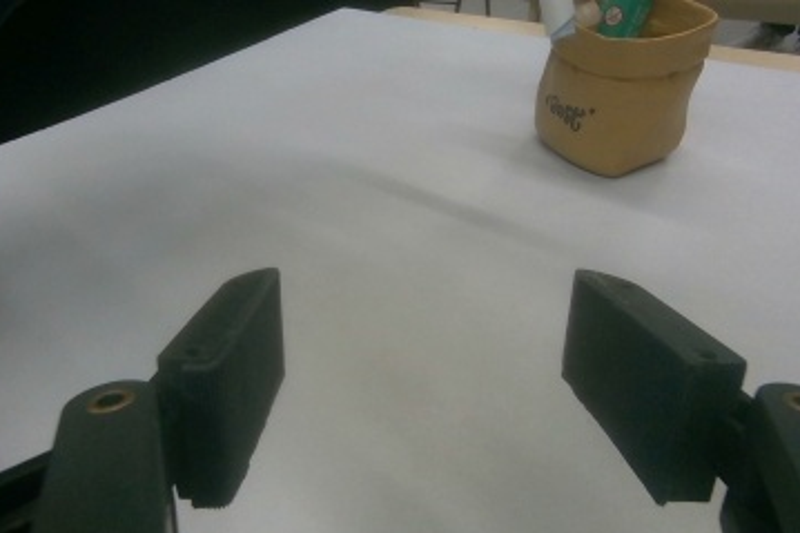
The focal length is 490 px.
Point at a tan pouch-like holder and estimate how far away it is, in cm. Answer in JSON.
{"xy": [616, 85], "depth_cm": 24.3}
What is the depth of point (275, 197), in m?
0.30
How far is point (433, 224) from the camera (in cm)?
26.6
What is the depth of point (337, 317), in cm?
22.3
